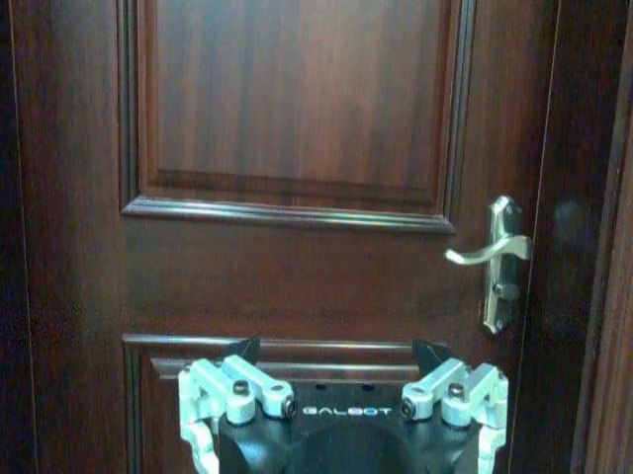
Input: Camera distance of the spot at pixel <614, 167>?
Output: 329 mm
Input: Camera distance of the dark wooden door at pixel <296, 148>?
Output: 388 mm
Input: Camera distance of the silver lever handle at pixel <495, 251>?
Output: 395 mm
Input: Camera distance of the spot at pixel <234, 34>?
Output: 363 mm
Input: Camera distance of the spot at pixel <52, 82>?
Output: 351 mm
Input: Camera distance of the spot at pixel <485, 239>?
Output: 429 mm
